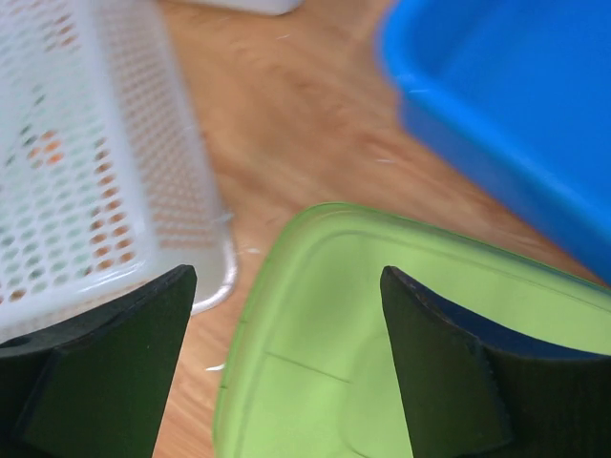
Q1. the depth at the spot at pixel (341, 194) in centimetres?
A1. Roughly 35.4 cm

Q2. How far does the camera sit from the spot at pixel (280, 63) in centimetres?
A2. Roughly 37.3 cm

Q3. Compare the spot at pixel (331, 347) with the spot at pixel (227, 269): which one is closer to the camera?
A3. The spot at pixel (331, 347)

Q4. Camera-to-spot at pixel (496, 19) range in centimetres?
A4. Roughly 36.5 cm

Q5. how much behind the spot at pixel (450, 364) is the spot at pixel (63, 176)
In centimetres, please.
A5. Roughly 18.2 cm

